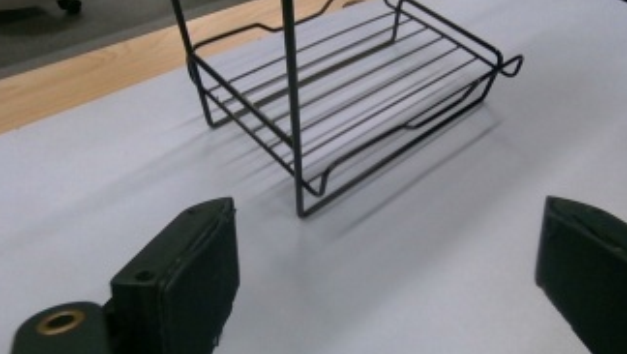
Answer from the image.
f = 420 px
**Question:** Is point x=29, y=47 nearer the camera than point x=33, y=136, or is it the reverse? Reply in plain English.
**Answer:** Point x=33, y=136 is nearer.

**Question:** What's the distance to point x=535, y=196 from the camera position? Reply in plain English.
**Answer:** I'd estimate 280 mm.

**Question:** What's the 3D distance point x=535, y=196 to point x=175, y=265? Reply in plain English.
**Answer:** Estimated: 274 mm.

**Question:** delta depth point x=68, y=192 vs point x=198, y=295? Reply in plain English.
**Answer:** I'd say 200 mm.

